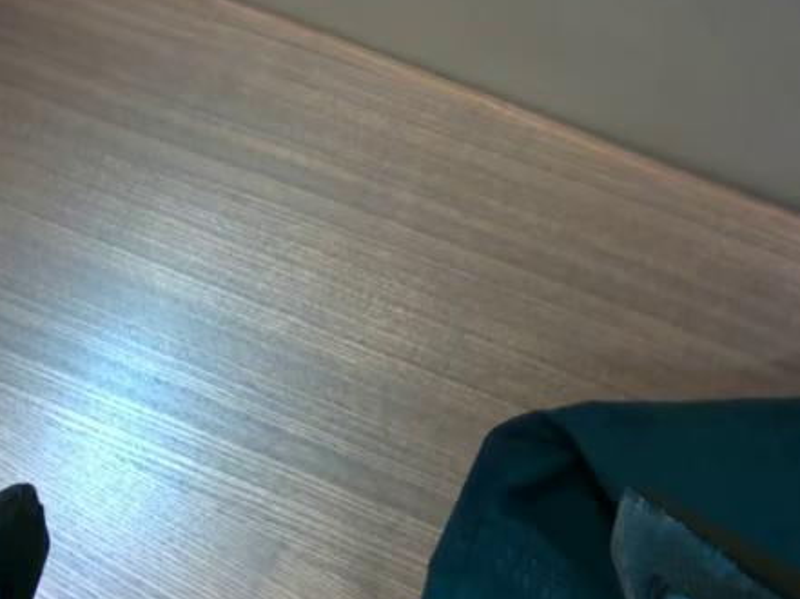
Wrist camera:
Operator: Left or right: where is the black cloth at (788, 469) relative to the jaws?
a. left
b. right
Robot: b.
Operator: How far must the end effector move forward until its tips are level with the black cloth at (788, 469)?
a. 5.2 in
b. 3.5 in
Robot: a.
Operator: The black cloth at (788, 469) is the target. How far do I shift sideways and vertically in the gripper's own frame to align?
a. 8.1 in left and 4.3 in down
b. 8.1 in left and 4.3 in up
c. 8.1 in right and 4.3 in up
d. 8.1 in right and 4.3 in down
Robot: d.
